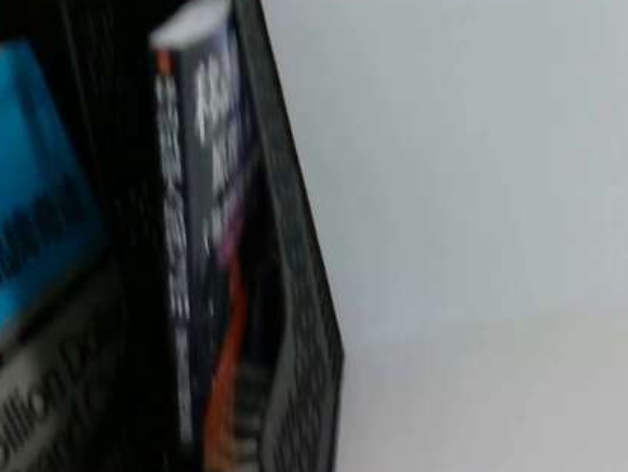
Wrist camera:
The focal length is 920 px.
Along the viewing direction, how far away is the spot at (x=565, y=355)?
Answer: 57.0 centimetres
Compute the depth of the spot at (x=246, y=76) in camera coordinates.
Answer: 48.3 centimetres
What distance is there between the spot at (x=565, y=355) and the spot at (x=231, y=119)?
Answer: 26.3 centimetres
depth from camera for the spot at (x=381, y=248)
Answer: 60.4 centimetres
